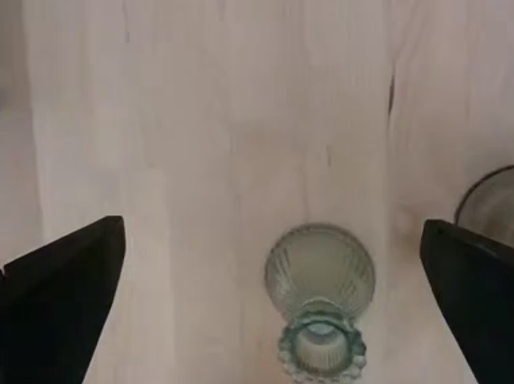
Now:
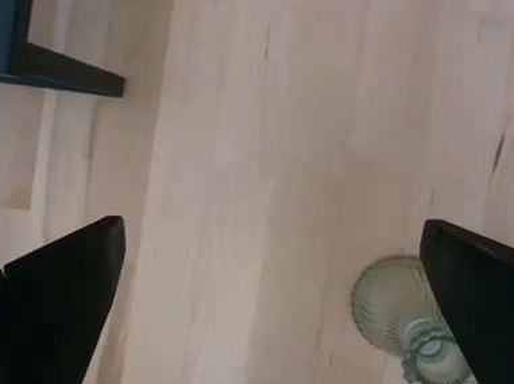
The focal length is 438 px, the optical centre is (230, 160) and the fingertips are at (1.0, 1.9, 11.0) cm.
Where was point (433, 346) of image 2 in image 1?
[318, 329]
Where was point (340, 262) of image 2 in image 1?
[246, 244]
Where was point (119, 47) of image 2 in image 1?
out of view
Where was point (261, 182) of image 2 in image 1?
[148, 176]
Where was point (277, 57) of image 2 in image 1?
[139, 39]
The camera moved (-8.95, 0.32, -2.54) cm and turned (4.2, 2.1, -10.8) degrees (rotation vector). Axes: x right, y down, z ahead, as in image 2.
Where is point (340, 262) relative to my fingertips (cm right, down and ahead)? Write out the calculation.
Match in image 1: (246, 244)
Lens distortion: small
Corrected for the turn = (246, 244) rotated by (-4.2, -2.1, 10.8) degrees = (211, 278)
Disparity in x = 211 - 340 = -129 px
Pixels from centre = 211 - 230 = -19 px
Depth = (focal length * move right - pixels from centre * move ahead) / disparity = (438 * (-8.95) - (-19) * (-2.54)) / (-129) = (-3920.1 - 48.26) / (-129) = -3968.36 / (-129) = 30.8 cm
Right of the camera = (x - centre x) * depth / focal length = (340 - 230) * 30.8 / 438 = 7.7 cm
Down from the camera = (y - centre y) * depth / focal length = (262 - 160) * 30.8 / 438 = 7.2 cm
From the fingertips = (right, down, depth) - fingertips = (7.7, 7.2, 30.8) - (1.0, 1.9, 11.0) = (6.7, 5.3, 19.8) cm
Between the fingers? no
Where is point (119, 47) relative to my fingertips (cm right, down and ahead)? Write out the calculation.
Match in image 1: out of view, so can't triangulate
Estimated depth ~ 33.3 cm
Right of the camera = (x - centre x) * depth / focal length = (119 - 230) * 33.3 / 438 = -8.4 cm
Down from the camera = (y - centre y) * depth / focal length = (47 - 160) * 33.3 / 438 = -8.6 cm
From the fingertips = (right, down, depth) - fingertips = (-8.4, -8.6, 33.3) - (1.0, 1.9, 11.0) = (-9.4, -10.5, 22.3) cm
Between the fingers? no
